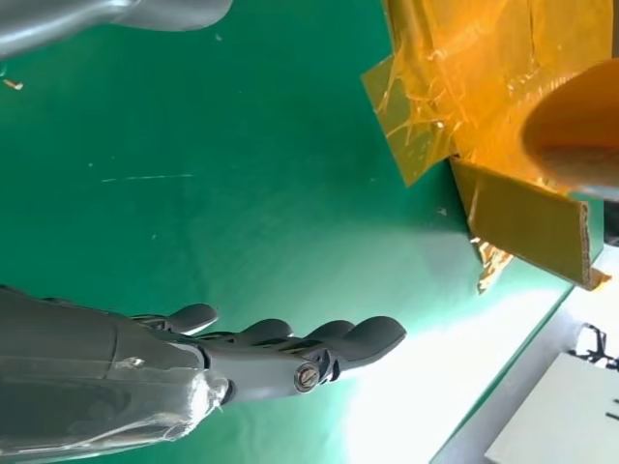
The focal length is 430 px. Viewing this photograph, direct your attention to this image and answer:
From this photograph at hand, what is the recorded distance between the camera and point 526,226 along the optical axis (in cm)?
34.7

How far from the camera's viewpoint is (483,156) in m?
0.39

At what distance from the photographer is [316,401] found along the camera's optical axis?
0.33 metres

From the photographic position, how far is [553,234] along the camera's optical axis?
33.4 cm

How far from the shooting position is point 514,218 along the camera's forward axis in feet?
1.15

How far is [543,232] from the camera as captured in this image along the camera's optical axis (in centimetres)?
34.0

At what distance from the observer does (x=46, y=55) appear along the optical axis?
15.5cm

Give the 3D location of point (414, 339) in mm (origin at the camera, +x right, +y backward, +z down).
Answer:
(93, -398, 97)

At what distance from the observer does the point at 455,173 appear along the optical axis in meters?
0.36

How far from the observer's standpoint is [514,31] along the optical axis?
36.6cm
